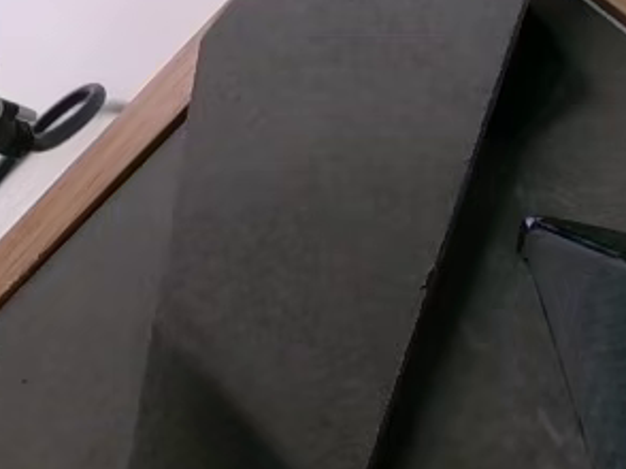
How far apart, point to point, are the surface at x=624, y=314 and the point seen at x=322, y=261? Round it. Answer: 5 cm
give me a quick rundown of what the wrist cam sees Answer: A wide, flat dark grey piece runs through the middle of the view over a similarly dark surface. A light wood strip borders a white area at the upper left, where there's a small black part. A dark pointed piece, probably a gripper finger, comes in from the right.
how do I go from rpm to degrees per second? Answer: Multiply rpm by 6, since one rev is 360 degrees and a minute is 60 seconds.
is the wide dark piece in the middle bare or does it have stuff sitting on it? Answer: It's bare, with nothing sitting on the part in view.
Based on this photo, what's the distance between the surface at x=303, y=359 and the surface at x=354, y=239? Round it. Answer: 2 cm
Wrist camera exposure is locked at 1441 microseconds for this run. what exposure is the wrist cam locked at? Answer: It's locked at 1441 microseconds.
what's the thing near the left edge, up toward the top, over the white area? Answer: A black ring-shaped loop
